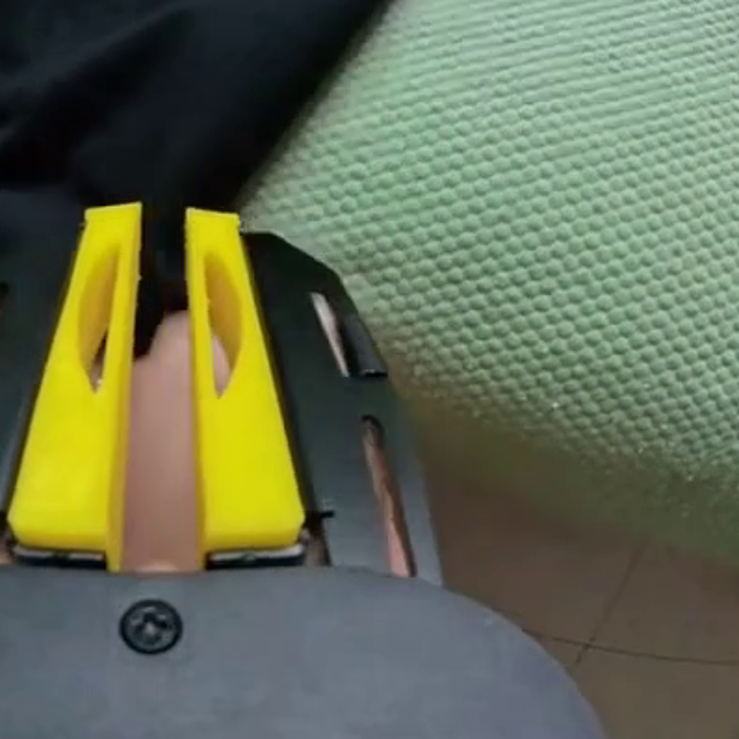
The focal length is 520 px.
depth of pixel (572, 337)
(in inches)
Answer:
about 9.1 in
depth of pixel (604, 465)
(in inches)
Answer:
about 10.1 in
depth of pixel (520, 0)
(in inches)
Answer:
about 8.6 in
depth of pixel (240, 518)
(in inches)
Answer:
about 2.7 in
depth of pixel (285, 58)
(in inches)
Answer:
about 7.8 in
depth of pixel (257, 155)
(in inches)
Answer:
about 8.5 in
